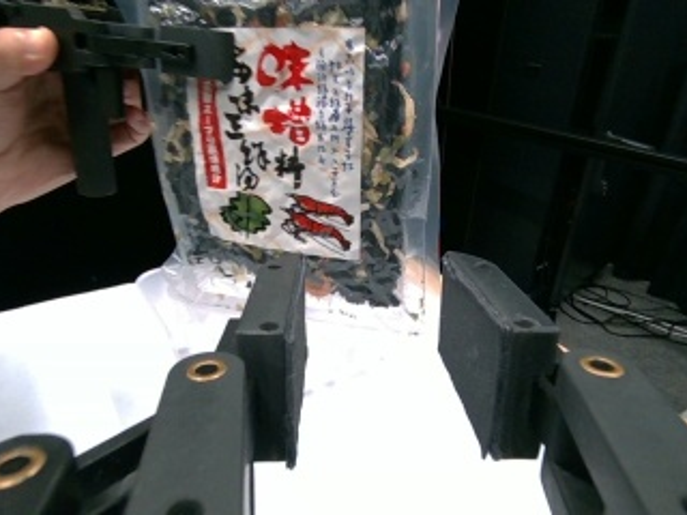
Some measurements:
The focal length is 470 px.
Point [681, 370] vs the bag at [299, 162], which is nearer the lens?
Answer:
The bag at [299, 162].
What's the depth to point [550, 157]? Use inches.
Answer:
59.8 in.
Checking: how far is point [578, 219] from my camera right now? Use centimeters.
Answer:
158.1 cm.
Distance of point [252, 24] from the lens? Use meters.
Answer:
0.226 m.
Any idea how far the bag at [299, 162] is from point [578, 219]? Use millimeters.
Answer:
1563 mm.
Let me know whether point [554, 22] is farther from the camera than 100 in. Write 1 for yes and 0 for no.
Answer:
0
